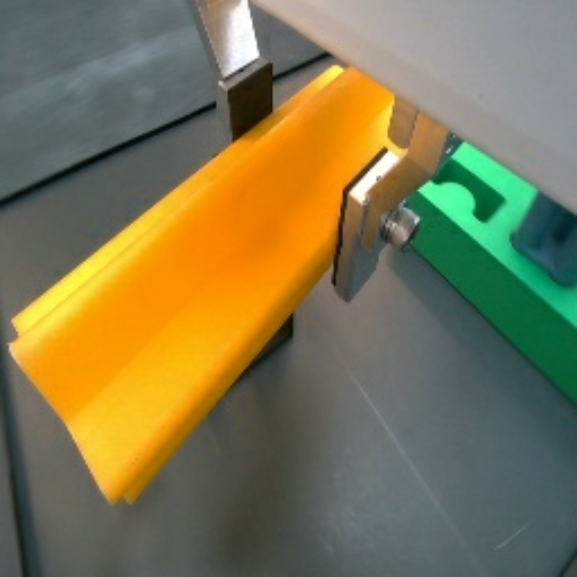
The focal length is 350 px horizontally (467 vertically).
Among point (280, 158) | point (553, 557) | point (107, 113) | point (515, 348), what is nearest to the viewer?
point (280, 158)

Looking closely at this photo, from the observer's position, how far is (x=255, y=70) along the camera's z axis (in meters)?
0.158

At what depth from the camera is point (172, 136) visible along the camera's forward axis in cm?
45.2

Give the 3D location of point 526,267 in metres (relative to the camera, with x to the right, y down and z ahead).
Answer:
(0.197, -0.013, 0.281)

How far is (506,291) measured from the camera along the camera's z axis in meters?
0.290

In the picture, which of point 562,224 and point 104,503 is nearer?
point 104,503

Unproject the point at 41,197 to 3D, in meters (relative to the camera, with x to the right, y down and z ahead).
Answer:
(-0.278, -0.079, 0.403)

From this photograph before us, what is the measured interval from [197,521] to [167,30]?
436 mm

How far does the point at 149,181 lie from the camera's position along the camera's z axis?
0.412 meters

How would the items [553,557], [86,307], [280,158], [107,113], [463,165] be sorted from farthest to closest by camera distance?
[107,113] → [463,165] → [553,557] → [280,158] → [86,307]

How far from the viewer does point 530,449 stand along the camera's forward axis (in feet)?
0.864

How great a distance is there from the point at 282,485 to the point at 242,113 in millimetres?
193

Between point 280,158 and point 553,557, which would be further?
point 553,557

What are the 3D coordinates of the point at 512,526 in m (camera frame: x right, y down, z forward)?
(0.159, 0.123, 0.240)

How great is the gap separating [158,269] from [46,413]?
0.238m

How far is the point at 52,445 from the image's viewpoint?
10.64 inches

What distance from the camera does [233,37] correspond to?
5.94 inches

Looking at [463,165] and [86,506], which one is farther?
[463,165]

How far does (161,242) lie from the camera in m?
0.118

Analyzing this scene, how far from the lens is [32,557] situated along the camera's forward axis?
0.774 ft

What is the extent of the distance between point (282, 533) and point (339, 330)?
0.133 metres

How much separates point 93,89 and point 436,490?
1.568 feet

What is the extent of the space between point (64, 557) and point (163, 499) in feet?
0.222
